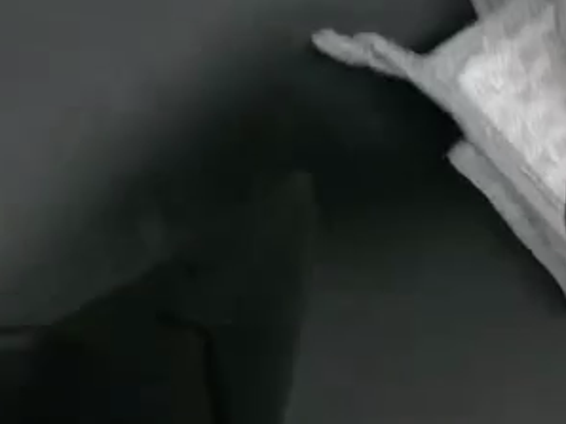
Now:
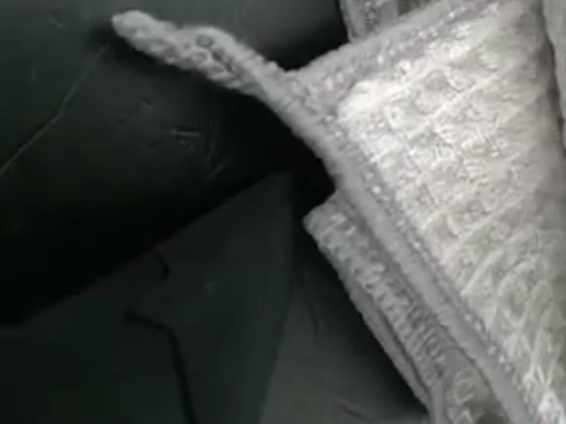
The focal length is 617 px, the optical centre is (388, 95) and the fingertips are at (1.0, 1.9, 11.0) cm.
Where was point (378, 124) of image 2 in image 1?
[487, 87]
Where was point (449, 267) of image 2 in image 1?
[552, 183]
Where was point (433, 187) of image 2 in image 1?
[533, 129]
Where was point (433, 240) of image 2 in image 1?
[539, 166]
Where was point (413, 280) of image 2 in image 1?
[525, 193]
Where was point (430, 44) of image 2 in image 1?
[521, 26]
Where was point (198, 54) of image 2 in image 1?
[365, 55]
